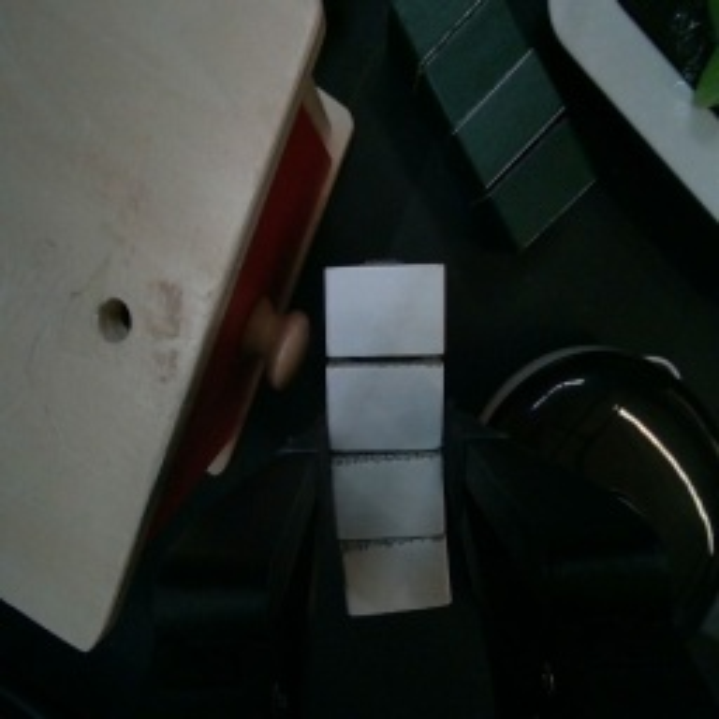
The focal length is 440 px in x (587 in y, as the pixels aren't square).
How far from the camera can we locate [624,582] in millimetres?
70

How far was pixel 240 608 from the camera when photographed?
0.07 meters

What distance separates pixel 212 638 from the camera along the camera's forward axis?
7.0 cm

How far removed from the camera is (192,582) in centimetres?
7.1

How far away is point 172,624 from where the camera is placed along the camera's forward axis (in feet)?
0.23
